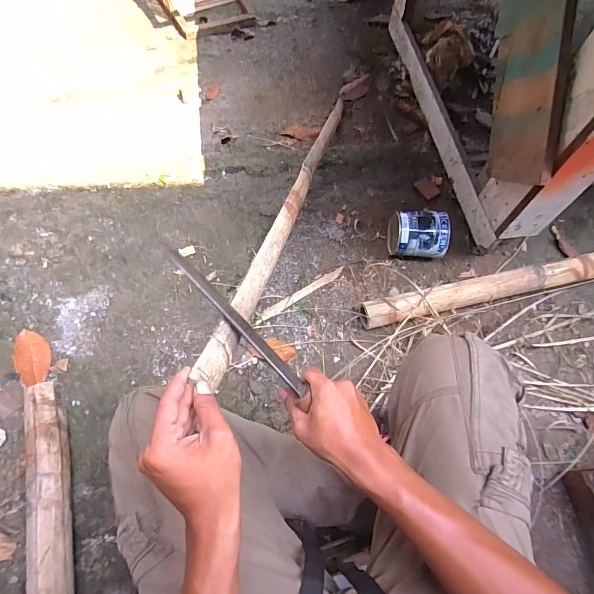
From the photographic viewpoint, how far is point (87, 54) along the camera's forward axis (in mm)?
1296

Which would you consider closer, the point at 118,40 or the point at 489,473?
the point at 489,473

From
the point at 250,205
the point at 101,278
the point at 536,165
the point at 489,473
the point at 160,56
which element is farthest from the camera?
the point at 160,56

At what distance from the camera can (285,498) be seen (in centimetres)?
55.3

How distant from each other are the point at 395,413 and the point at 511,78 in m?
0.691

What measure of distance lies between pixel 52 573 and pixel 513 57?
1.206m

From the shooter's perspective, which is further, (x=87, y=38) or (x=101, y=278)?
(x=87, y=38)

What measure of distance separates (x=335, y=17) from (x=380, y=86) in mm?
354

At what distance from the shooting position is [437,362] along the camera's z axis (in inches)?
19.09

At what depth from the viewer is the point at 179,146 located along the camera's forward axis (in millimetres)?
1107

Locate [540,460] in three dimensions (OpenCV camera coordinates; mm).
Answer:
(494, 332, 782)

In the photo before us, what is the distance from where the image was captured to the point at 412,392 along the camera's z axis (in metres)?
0.496

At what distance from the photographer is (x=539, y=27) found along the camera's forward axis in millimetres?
671

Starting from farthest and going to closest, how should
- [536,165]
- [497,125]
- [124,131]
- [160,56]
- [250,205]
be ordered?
[160,56]
[124,131]
[250,205]
[497,125]
[536,165]

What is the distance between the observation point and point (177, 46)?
1.294 metres

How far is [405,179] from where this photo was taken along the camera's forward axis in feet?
3.516

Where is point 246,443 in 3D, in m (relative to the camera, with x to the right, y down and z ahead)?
(-0.076, 0.218, 0.575)

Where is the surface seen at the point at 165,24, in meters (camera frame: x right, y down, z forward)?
(-0.460, -0.952, 1.346)

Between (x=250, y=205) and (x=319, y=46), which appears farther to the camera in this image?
(x=319, y=46)

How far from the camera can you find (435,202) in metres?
1.065

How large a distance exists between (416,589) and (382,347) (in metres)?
0.510

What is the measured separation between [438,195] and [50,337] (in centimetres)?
103.1

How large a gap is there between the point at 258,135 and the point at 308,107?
0.666 ft
